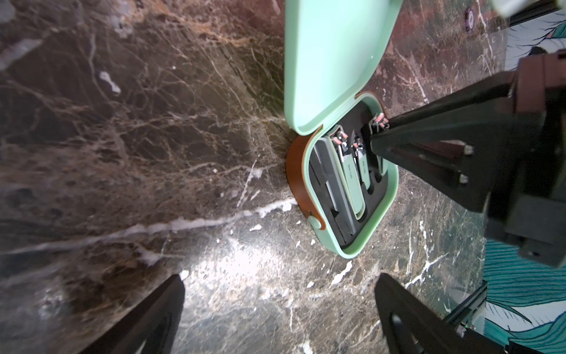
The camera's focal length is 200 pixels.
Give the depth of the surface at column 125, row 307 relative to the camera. 0.095 m
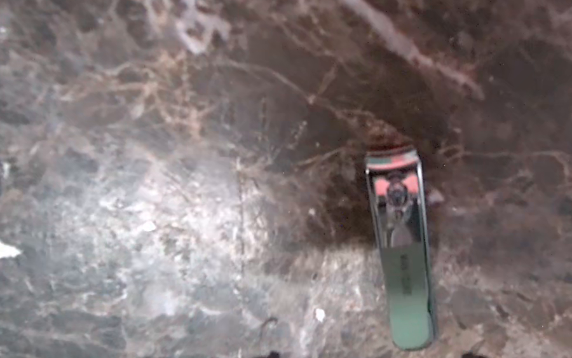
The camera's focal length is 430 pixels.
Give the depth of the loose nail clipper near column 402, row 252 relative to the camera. 0.109 m
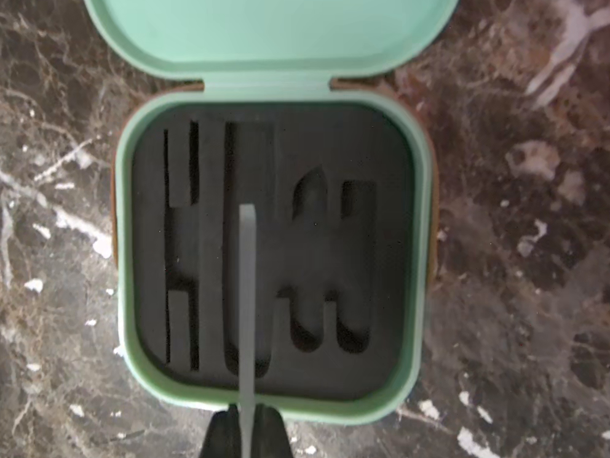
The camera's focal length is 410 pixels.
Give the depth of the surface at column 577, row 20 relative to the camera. 0.148 m
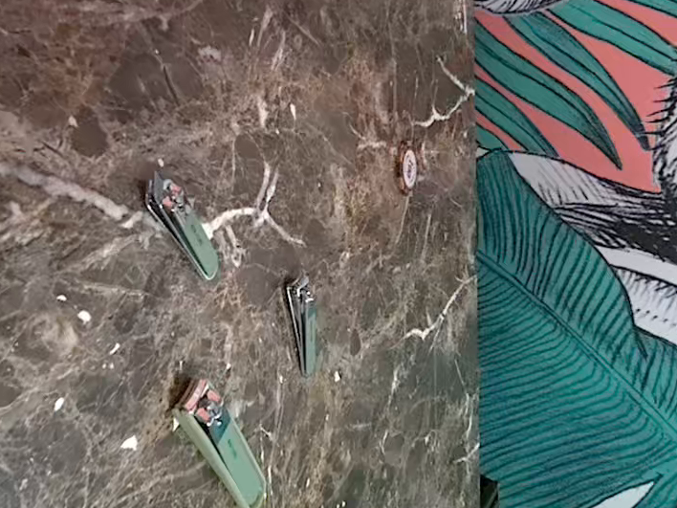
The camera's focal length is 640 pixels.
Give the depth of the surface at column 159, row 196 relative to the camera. 0.250 m
